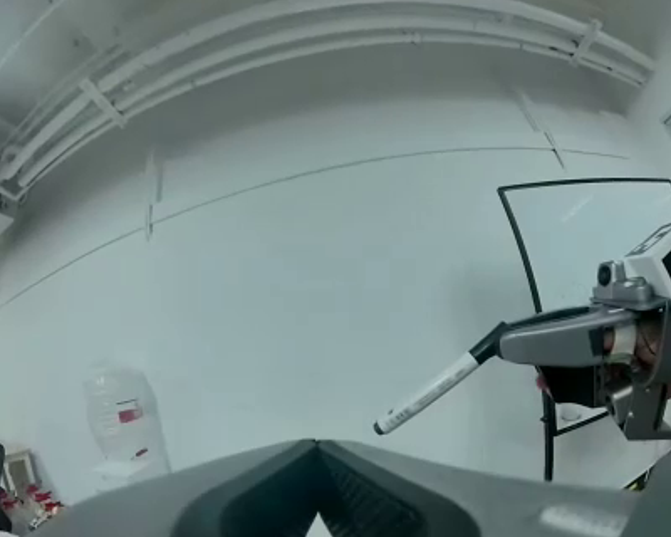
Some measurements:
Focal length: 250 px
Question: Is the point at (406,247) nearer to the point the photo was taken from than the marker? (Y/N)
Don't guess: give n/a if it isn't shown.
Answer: N

